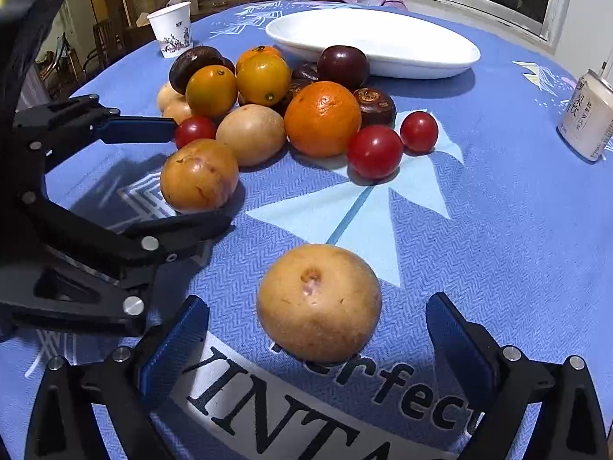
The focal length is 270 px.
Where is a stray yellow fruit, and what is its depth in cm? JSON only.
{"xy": [319, 302], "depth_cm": 8.1}
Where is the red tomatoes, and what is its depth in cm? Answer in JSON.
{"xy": [375, 151], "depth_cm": 14.1}
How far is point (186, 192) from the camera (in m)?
0.12
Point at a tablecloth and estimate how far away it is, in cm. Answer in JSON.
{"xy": [514, 206], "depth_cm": 14.5}
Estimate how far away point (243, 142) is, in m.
0.15
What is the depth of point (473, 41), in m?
0.35
